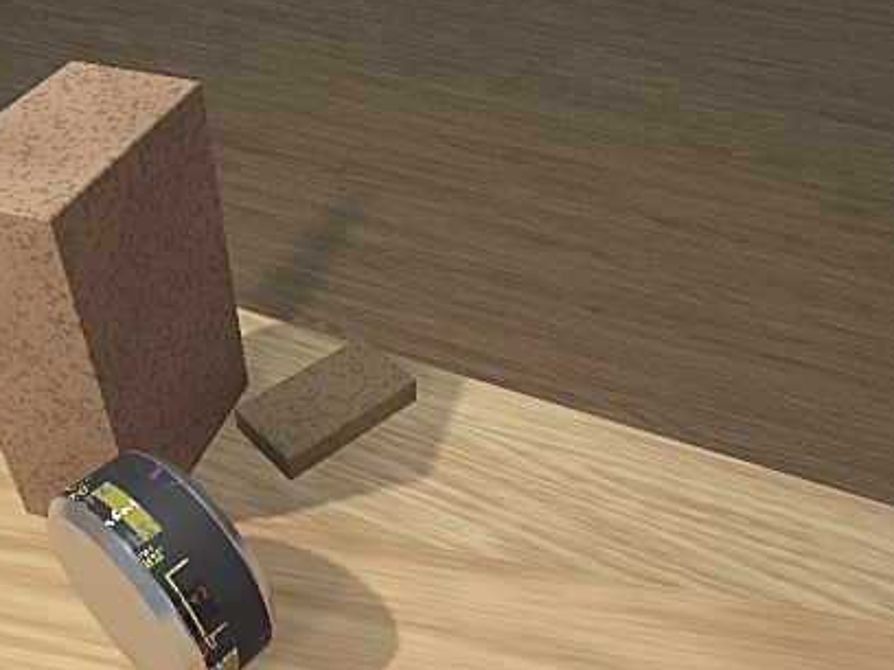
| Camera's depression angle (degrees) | 42 |
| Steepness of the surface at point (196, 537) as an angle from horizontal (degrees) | 31 |
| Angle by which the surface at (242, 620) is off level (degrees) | 75 |
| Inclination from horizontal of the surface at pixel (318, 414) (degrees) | 0 |
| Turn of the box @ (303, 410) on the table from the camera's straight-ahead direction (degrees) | 46 |
